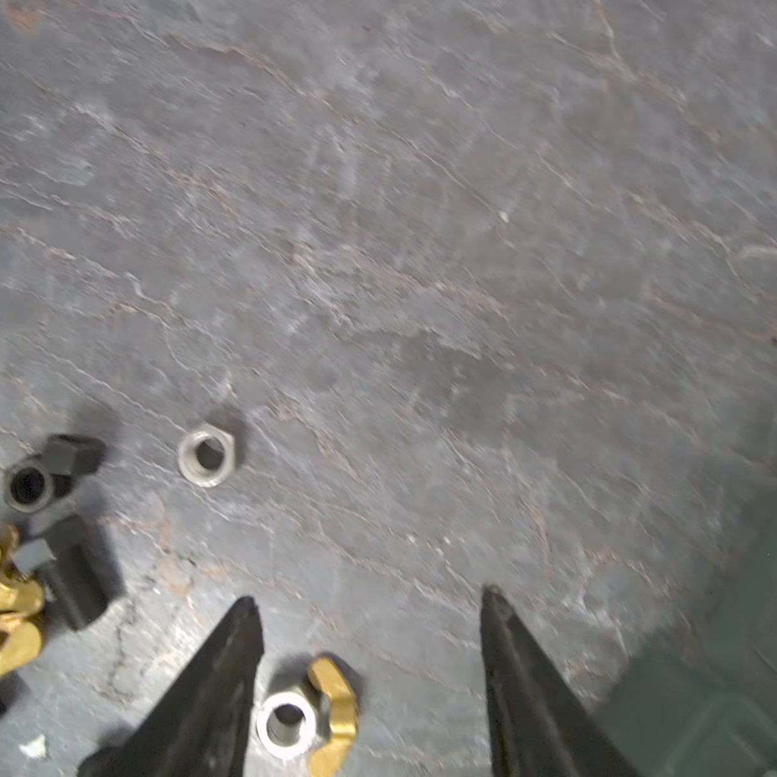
Which half of the photo should I crop off to remove the silver nut at (207, 454), left or right? Answer: left
A point further along the ray from the brass wing nut at (334, 706) past the silver nut at (207, 454) lies on which side of the silver nut at (207, 454), left or right? Answer: left
To crop the brass wing nut at (334, 706) out of the photo while keeping the silver nut at (207, 454), which edge should you trim from: top or bottom? Answer: bottom
